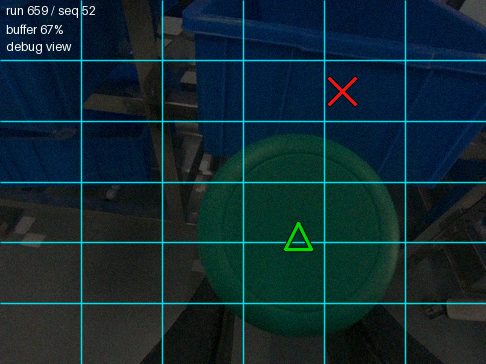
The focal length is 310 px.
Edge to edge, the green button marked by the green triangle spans 0.042 metres.
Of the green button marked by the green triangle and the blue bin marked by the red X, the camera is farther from the blue bin.
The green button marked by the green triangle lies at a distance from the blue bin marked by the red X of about 0.289 metres.
